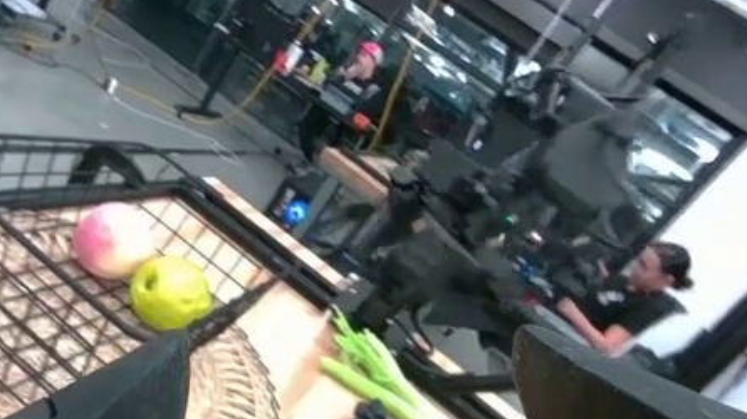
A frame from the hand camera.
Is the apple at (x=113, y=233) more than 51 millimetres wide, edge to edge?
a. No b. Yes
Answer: b
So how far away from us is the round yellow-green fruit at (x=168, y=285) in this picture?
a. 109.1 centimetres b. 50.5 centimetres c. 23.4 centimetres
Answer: b
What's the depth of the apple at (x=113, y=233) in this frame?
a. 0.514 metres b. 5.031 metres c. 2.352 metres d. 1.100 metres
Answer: a
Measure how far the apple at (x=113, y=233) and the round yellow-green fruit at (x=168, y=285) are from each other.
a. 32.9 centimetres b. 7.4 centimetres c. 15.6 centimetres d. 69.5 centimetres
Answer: b
